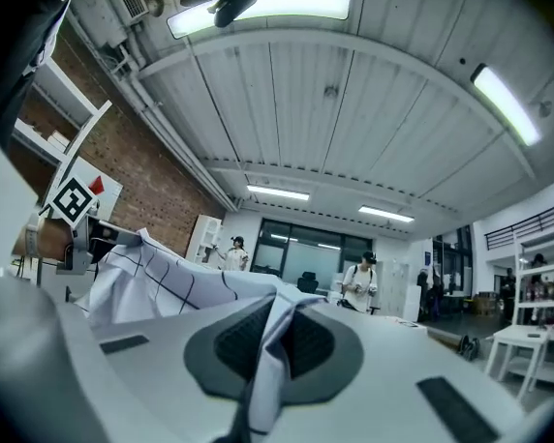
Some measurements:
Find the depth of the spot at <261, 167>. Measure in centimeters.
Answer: 250.6 cm.
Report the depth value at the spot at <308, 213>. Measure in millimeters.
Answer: 4124 mm.
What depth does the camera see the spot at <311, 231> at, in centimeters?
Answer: 429.8 cm.
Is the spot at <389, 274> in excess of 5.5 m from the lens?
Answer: Nope.
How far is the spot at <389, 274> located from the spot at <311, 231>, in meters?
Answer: 2.483 m.
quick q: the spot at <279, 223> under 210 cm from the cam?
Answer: Nope.
